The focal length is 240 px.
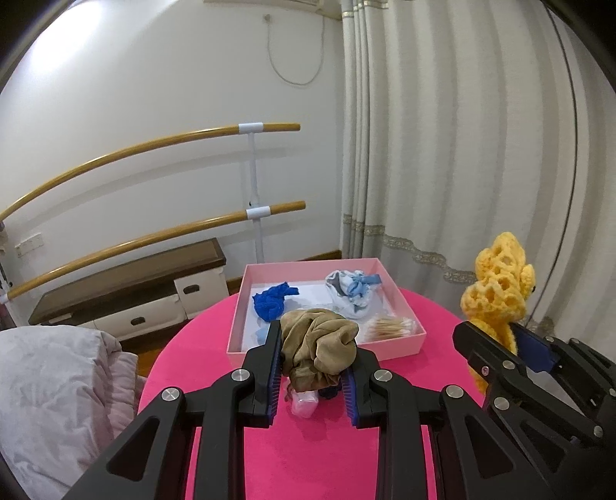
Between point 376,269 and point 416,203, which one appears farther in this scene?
point 416,203

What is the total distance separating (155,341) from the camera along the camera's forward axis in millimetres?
1276

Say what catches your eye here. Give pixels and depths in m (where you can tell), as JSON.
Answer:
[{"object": "curtain", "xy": [461, 154], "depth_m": 0.824}, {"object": "dark blue cloth", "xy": [273, 302]}, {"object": "yellow toy", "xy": [498, 289], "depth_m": 0.133}, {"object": "grey quilt", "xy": [57, 392]}, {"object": "low cabinet", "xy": [127, 292], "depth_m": 1.026}, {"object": "small clear pinkish packet", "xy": [304, 404]}]

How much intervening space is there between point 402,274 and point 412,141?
2.439 feet

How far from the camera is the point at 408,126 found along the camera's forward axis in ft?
3.266

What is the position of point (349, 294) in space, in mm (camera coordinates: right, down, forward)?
(67, 64, 443)

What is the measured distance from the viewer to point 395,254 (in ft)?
4.510

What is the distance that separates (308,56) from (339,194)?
1014 mm

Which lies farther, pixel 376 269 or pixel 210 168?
pixel 210 168

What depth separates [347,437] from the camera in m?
0.237

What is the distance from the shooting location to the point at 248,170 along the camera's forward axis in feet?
4.306

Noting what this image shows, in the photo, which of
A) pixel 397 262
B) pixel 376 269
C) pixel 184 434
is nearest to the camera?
pixel 184 434

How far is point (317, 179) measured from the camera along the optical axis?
157.5cm

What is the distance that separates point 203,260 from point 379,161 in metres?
1.117

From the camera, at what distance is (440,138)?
0.872 metres

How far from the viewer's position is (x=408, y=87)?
883 millimetres

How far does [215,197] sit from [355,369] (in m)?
1.393

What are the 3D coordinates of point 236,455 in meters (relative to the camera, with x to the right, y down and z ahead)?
(-0.019, 0.049, 0.044)
